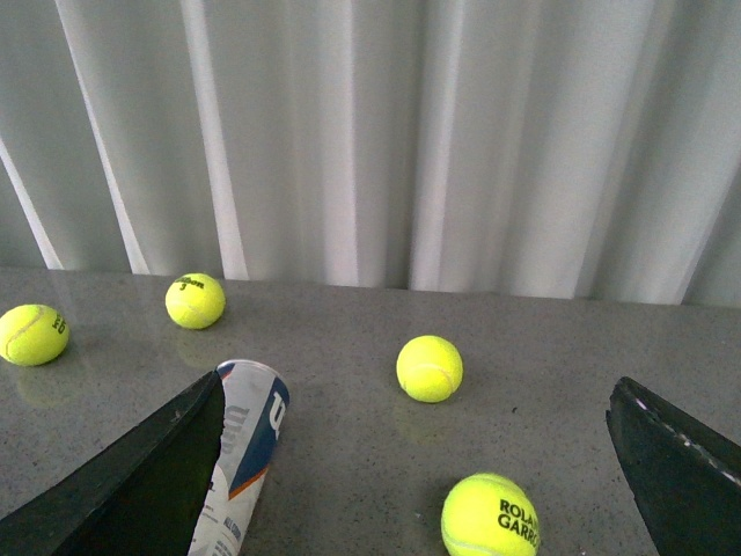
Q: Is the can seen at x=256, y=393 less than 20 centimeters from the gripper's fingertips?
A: no
